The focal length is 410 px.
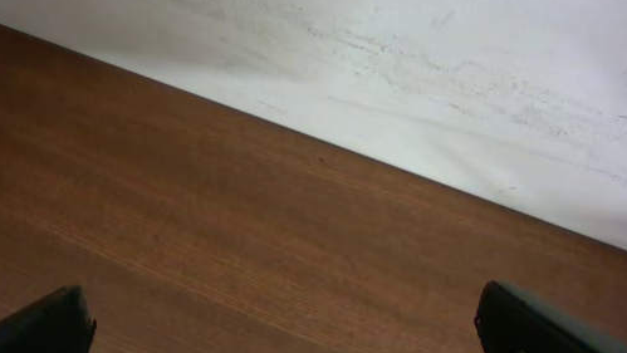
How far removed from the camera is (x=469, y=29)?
192 millimetres

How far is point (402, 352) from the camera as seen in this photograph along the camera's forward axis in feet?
0.991

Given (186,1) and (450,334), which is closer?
(186,1)

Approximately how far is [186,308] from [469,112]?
23.3 cm

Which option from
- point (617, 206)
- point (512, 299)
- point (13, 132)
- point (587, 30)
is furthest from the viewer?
point (13, 132)

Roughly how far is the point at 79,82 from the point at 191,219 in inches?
6.33

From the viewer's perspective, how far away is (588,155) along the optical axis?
0.822 feet

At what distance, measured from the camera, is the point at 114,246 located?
301 mm

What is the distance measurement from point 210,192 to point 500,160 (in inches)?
8.45

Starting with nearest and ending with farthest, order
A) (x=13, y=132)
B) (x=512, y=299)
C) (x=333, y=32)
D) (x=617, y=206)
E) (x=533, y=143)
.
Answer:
(x=512, y=299), (x=333, y=32), (x=533, y=143), (x=617, y=206), (x=13, y=132)

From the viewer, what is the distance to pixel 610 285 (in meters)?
0.335

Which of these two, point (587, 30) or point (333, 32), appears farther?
point (333, 32)

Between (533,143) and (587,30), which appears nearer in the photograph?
(587,30)

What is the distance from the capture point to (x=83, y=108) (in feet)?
1.091

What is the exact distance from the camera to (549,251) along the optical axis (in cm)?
33.8

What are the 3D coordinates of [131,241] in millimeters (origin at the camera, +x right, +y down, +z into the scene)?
(-139, 50, 304)

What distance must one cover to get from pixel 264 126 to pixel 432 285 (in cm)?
18.5

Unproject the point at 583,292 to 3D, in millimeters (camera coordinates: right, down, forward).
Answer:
(209, 90, 331)

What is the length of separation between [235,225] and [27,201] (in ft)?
0.538

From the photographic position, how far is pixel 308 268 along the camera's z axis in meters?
0.313

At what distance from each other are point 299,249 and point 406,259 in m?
0.083

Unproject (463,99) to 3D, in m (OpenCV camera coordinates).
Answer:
(0.087, -0.045, 0.241)

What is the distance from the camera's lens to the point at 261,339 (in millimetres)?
294
